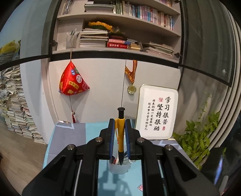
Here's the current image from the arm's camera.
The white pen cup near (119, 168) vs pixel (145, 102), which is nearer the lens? the white pen cup near (119, 168)
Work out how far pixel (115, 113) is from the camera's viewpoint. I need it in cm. about 70.8cm
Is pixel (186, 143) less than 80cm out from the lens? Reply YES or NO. YES
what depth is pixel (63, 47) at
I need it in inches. about 18.8in
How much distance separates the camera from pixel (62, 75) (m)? about 0.416m
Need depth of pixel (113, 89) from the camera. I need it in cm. about 61.6cm
